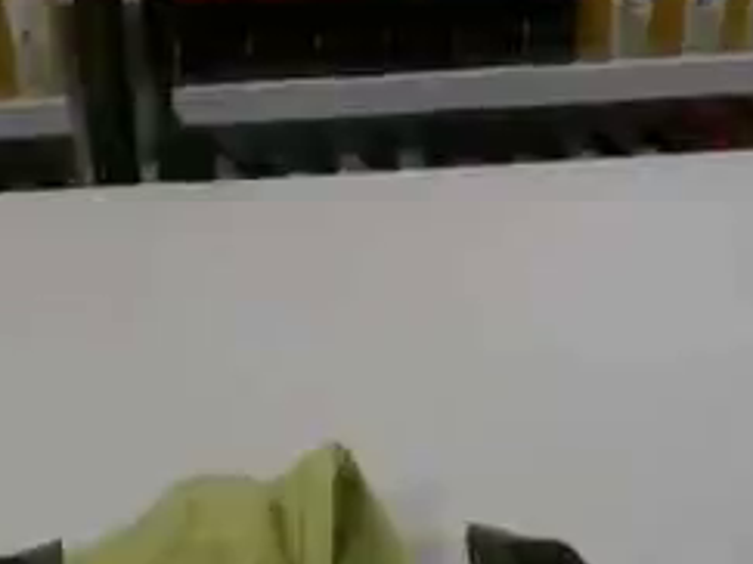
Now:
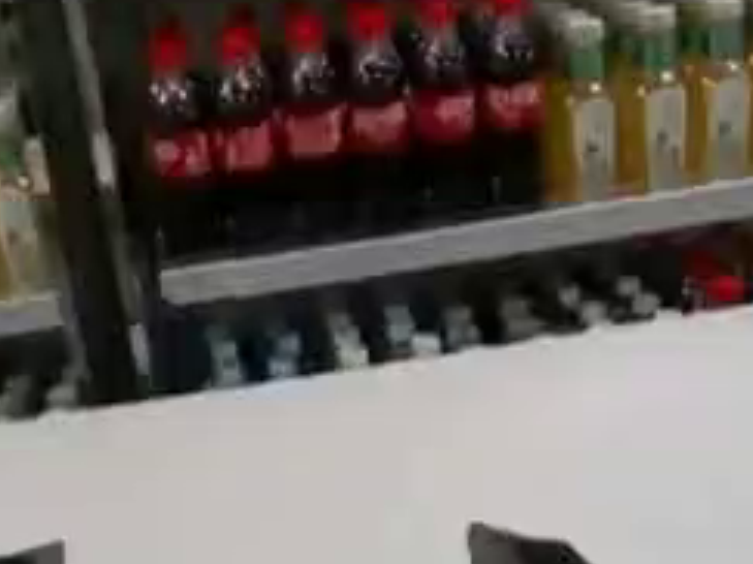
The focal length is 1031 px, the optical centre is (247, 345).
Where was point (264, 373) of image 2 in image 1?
hidden
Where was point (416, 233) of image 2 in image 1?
[438, 74]
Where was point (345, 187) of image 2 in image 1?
[372, 18]
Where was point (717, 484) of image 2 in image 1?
[716, 305]
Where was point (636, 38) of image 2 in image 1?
out of view
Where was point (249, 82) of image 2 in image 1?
out of view
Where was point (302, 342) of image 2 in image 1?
hidden
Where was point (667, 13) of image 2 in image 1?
out of view
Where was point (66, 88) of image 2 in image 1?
out of view
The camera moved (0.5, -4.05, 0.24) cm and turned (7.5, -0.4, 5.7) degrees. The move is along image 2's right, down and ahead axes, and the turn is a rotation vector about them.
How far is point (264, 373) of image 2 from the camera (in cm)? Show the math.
Same point in image 1: hidden, so can't triangulate
Estimated depth ~ 126.9 cm
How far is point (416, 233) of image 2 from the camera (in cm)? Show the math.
Same point in image 1: (438, 74)
Lens distortion: small
Without the rotation = (438, 74) rotated by (-7.5, 0.4, -5.7) degrees = (420, 196)
Parallax in y = 196 - 233 = -37 px
Pixels from centre = 196 - 345 = -149 px
Depth = (focal length * move down - pixels from centre * move ahead) / parallax = (1031 * (-4.05) - (-149) * 0.24) / (-37) = (-4175.55 - (-35.76)) / (-37) = -4139.79 / (-37) = 111.9 cm
